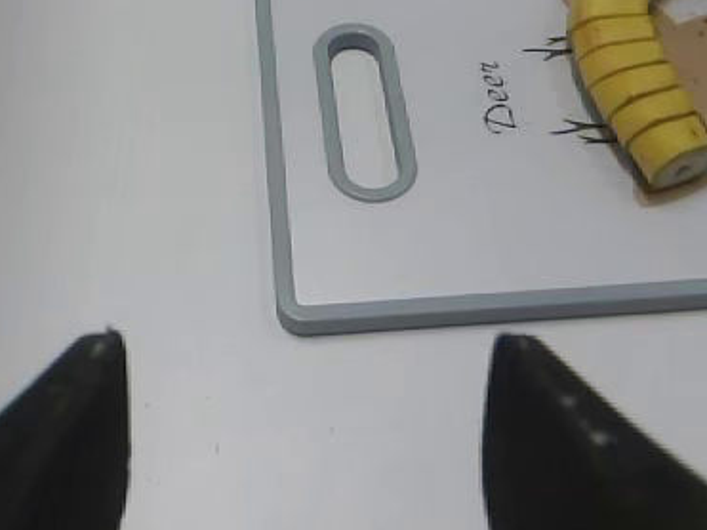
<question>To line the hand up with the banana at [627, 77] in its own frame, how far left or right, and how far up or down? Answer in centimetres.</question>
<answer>Go 14.6 cm right and 4.1 cm down.</answer>
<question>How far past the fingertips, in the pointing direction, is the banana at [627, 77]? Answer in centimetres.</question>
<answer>Approximately 30.0 cm.</answer>
